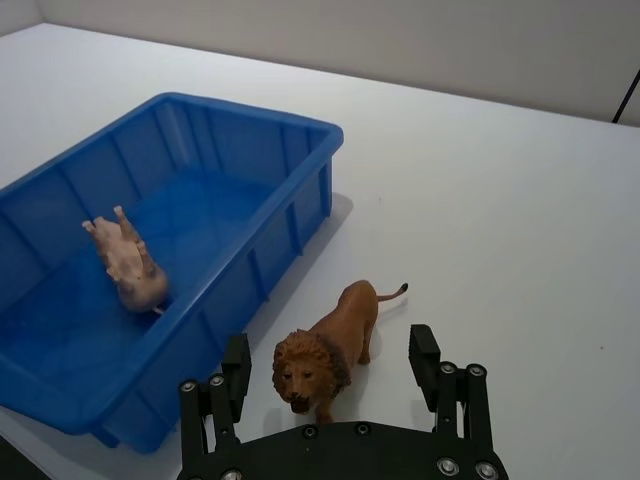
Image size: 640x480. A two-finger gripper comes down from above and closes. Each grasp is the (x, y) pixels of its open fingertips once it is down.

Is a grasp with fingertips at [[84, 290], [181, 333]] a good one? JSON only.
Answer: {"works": false, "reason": "slips"}

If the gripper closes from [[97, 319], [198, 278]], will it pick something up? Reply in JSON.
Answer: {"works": true}

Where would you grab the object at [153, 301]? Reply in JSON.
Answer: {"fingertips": [[93, 282], [164, 247]]}

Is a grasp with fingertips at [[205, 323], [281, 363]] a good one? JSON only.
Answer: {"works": false, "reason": "finger_hits_object"}

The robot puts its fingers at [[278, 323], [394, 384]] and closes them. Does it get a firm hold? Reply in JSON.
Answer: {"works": true}

